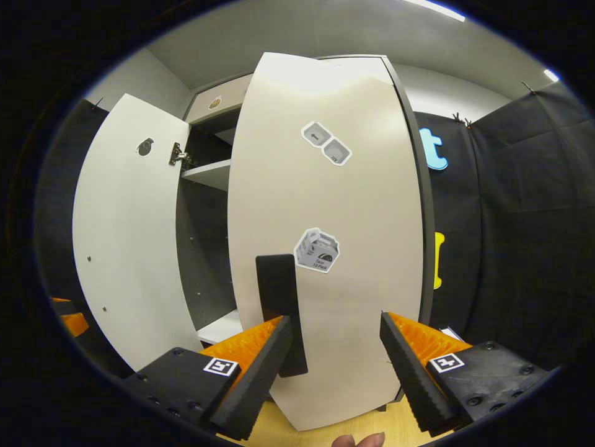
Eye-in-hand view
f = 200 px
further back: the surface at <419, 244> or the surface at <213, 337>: the surface at <213, 337>
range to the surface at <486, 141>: 62 cm
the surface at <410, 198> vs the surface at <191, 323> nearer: the surface at <410, 198>
